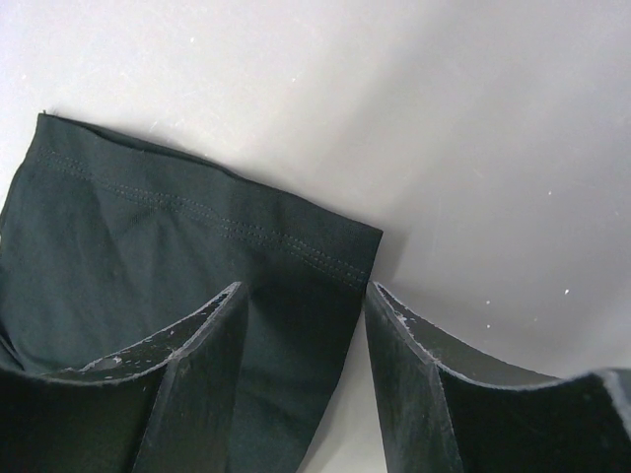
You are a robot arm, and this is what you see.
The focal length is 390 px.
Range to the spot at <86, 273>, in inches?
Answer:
7.2
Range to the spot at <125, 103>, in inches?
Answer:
6.8
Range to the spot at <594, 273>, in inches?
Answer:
5.0
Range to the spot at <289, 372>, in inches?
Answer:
6.3
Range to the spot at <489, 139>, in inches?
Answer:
5.2
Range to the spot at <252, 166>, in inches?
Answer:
6.2
